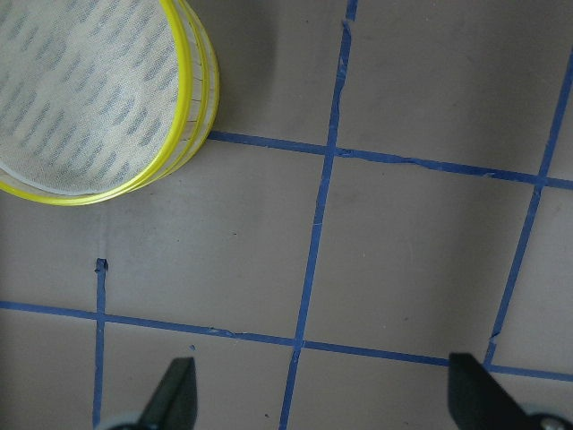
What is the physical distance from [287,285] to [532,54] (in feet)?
1.190

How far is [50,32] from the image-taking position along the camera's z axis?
352mm

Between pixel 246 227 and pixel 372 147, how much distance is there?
168mm

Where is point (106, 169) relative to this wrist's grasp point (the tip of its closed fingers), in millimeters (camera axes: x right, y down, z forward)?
(-175, -98, 213)

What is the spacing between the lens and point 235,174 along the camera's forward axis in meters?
0.466

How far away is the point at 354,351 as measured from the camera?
517 millimetres

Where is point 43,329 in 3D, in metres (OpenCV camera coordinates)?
(-0.304, 0.142, 0.516)

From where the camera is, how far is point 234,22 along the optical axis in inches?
16.82

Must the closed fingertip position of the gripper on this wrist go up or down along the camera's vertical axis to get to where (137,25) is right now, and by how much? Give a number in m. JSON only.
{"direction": "up", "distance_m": 0.215}

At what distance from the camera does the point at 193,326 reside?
512 mm

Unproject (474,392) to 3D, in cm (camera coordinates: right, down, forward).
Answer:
(5.6, 5.3, 12.5)

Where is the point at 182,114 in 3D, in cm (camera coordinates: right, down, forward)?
(-8.5, -8.0, 33.2)

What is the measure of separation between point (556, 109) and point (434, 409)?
0.387m

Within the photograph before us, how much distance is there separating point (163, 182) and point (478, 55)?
1.193ft

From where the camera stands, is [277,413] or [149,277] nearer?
[149,277]

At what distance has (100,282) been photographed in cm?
50.0

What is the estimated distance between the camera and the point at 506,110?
0.444 m

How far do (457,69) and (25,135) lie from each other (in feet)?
1.391

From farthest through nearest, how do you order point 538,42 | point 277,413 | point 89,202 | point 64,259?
1. point 277,413
2. point 64,259
3. point 538,42
4. point 89,202

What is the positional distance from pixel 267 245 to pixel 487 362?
0.312 m

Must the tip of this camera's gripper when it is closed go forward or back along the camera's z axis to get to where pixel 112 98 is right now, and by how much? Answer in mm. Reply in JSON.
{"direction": "forward", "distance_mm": 201}

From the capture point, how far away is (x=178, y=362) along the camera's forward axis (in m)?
0.140

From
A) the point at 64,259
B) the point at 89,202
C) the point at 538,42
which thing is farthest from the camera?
the point at 64,259

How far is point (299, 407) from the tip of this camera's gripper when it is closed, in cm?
42.2

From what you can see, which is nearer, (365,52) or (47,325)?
(365,52)

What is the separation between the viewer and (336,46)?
1.415ft

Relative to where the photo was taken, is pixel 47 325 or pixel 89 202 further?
pixel 47 325
